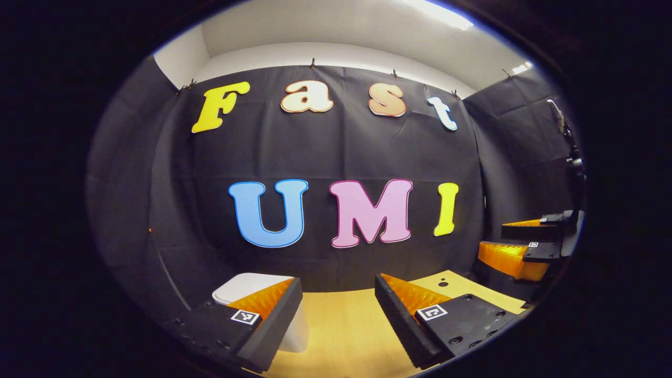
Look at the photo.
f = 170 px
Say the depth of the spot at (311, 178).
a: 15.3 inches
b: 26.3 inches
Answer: b
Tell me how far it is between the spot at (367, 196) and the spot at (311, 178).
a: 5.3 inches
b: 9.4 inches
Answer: b
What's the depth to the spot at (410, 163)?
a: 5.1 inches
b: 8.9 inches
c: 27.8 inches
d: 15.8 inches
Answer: c
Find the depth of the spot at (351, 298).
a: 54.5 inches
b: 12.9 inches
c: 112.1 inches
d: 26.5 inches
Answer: d
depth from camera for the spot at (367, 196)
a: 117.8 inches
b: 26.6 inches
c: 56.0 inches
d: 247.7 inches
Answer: b
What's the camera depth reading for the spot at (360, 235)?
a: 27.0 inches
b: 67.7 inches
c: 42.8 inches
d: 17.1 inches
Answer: a
